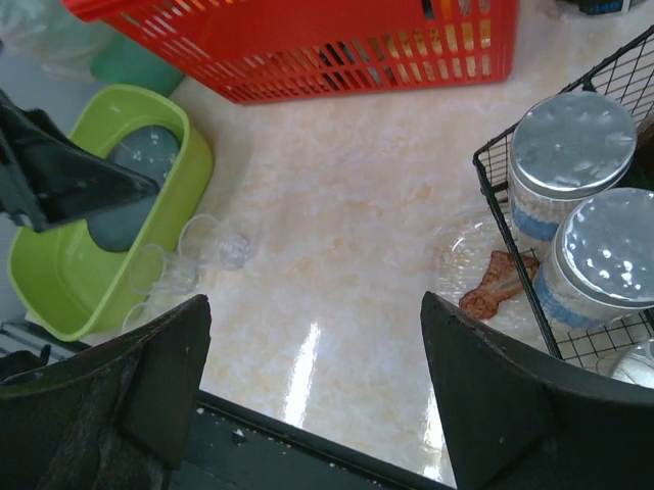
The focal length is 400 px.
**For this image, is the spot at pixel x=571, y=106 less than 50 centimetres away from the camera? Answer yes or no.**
Yes

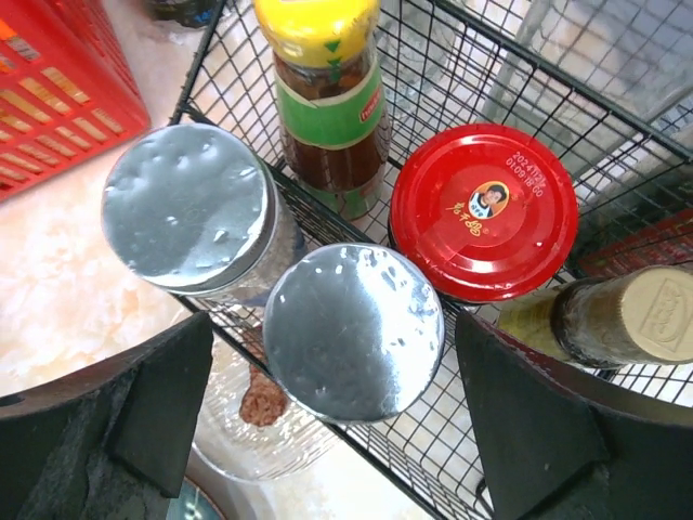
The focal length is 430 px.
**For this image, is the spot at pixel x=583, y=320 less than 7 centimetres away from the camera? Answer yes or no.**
No

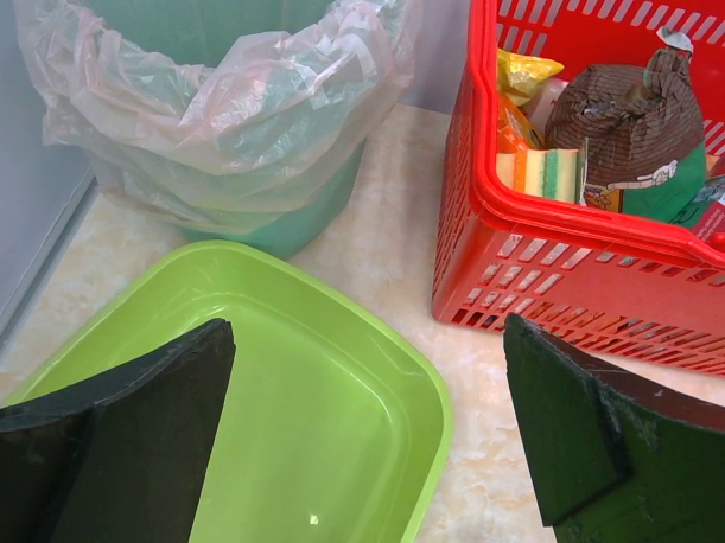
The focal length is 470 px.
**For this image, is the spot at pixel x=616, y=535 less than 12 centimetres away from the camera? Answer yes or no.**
Yes

